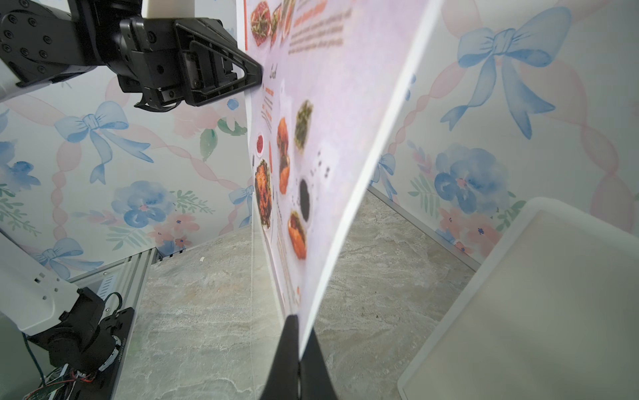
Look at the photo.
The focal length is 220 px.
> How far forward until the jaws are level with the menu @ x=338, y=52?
0.6 inches
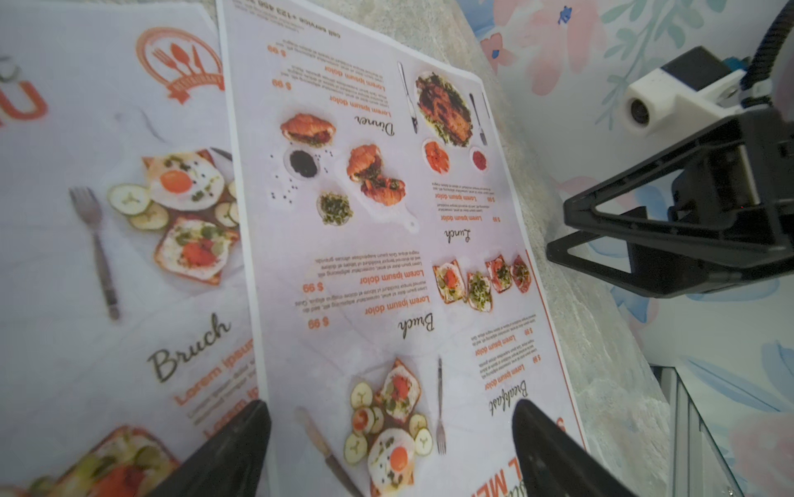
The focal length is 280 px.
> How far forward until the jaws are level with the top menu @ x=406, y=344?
1.8 inches
